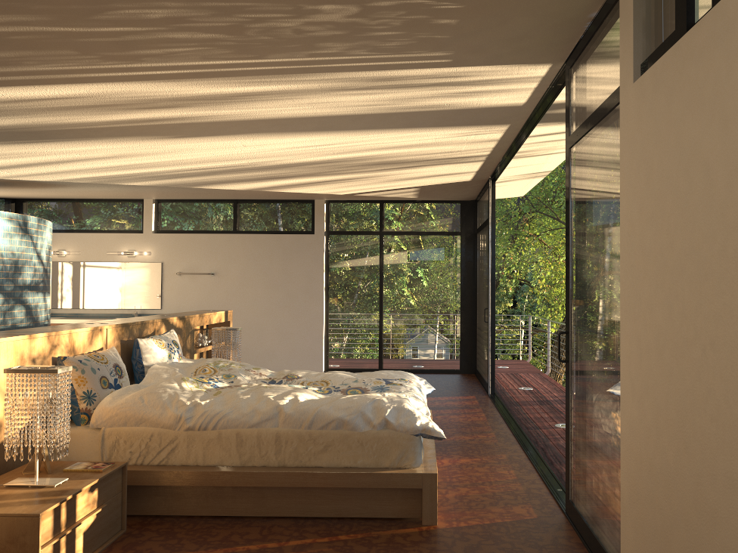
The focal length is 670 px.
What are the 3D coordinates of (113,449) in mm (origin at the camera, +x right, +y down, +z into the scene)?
(-1365, 923, 3670)

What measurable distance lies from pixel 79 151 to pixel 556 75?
9.43 feet

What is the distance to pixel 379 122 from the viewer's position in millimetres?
4376

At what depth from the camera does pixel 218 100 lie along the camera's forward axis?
3.50 meters

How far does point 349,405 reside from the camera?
3674 mm

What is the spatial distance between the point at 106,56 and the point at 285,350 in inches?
280

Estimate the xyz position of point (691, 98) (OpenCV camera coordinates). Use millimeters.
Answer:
(920, -508, 1851)

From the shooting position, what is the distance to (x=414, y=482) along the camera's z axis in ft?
11.4

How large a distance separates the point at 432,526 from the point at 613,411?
1.23 metres

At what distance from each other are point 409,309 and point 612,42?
276 inches

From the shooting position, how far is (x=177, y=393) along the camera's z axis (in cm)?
383

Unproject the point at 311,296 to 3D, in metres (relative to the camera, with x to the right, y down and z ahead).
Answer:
(-0.81, 0.28, 9.57)

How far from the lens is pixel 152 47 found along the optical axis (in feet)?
8.91

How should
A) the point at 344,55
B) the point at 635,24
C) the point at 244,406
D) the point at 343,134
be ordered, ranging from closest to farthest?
the point at 635,24 < the point at 344,55 < the point at 244,406 < the point at 343,134

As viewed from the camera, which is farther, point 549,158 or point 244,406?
point 549,158

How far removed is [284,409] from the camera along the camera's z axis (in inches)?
145

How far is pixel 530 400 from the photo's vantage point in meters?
7.22

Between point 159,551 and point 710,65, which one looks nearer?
point 710,65

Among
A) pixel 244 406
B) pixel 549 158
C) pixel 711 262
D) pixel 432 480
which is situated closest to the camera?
pixel 711 262

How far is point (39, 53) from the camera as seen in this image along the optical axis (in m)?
2.64

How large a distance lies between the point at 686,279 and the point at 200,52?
6.89ft

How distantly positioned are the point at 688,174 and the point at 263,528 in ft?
8.72

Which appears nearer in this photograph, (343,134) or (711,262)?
(711,262)
